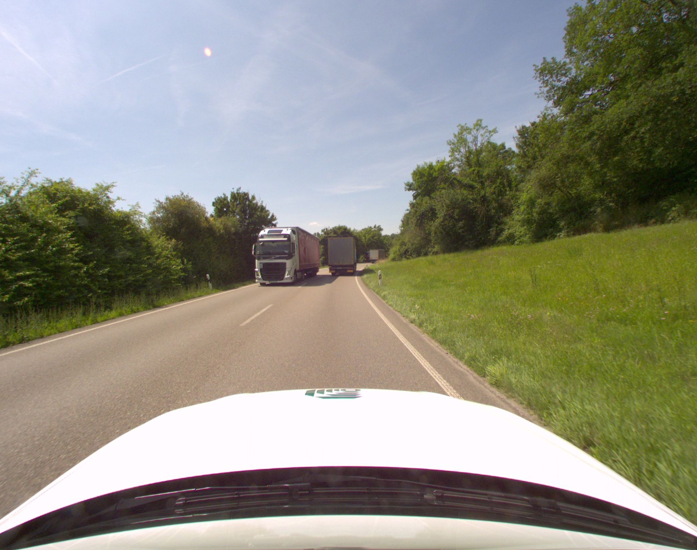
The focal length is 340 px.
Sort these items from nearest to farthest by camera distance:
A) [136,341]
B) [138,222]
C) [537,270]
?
[136,341] → [537,270] → [138,222]

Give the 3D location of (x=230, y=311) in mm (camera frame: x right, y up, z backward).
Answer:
(-3772, -1137, -10590)

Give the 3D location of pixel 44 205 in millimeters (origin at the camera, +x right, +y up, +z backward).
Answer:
(-9370, 2127, -9814)

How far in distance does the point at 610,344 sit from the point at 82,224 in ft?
52.7

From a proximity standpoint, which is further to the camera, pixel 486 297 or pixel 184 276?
pixel 184 276

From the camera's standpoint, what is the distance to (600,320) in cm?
664

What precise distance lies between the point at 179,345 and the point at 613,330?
7582 mm

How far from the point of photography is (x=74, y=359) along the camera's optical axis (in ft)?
17.5

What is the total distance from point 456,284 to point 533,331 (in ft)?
24.8

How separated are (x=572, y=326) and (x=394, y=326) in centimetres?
346

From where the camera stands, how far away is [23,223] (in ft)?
32.9

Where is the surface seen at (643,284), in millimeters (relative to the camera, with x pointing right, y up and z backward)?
(6293, -191, -7725)

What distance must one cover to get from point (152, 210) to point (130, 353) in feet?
53.3

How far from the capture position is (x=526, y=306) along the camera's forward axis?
28.4 ft

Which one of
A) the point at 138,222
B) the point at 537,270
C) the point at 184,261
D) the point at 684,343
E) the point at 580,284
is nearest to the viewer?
the point at 684,343

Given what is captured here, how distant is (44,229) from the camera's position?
10.5 metres

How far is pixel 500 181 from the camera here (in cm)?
3792

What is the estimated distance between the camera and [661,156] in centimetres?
1848

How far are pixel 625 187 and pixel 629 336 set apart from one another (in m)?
25.8

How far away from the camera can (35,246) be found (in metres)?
9.57

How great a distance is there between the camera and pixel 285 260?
22543 mm

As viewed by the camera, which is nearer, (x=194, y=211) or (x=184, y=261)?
(x=184, y=261)

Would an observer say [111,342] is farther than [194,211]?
No
